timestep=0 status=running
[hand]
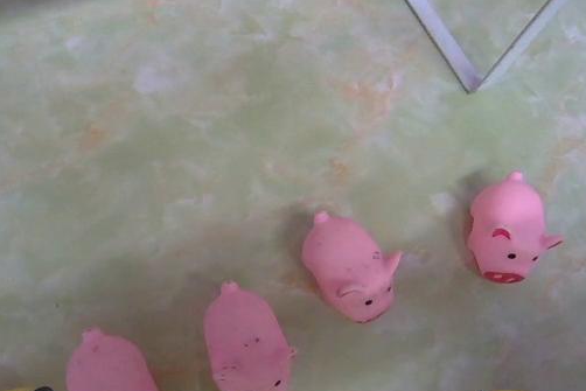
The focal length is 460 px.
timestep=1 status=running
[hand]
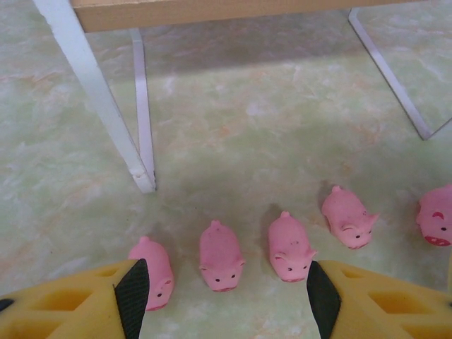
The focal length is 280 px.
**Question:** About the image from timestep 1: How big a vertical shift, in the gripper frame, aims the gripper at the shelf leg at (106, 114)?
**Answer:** up 0.025 m

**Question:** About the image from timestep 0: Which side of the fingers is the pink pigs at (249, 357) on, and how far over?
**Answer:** left 0.006 m

